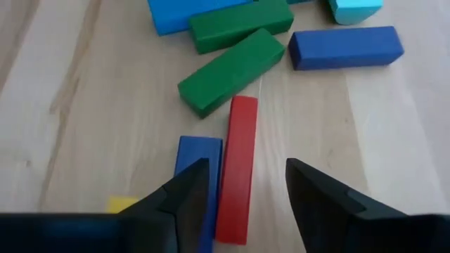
To swap the light-blue cube at (352, 10) and the green bar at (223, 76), which way should someone at the camera slide the green bar, left or right? -> right
To bring the camera into contact with one of the light-blue cube at (352, 10) or the red block at (232, 224), which needs less travel? -> the red block
Which way in the image should the small blue block at (339, 48) be dragged so it ends up nearer the red block at (232, 224), right or left? -> left
In a horizontally mirrored copy of this shot, the red block at (232, 224) sits on which side of the light-blue cube at (352, 10), right or left? -> right
Suppose the wrist-camera picture is spun 180 degrees. Of the green bar or the red block at (232, 224), which ends up closer to the image's top? -> the red block
After a 90-degree clockwise rotation of the image, is the small blue block at (339, 48) positioned below or above the green bar? -> below
